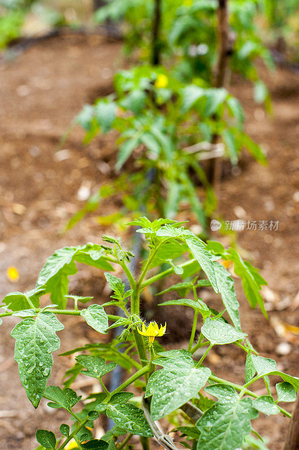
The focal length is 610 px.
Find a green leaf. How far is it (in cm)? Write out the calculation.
Pixel: (36, 351)
Edge pixels: (33, 405), (41, 312)
Size in the image = √((41 - 33)² + (405 - 312)²) = 93 px
Actual size ≈ 7.0 cm
Depth = focal length × actual size / size in the image = 610 × 7.0 / 93 = 45.9 cm
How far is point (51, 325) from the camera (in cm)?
46.8
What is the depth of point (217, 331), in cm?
47.5
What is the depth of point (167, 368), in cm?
45.0
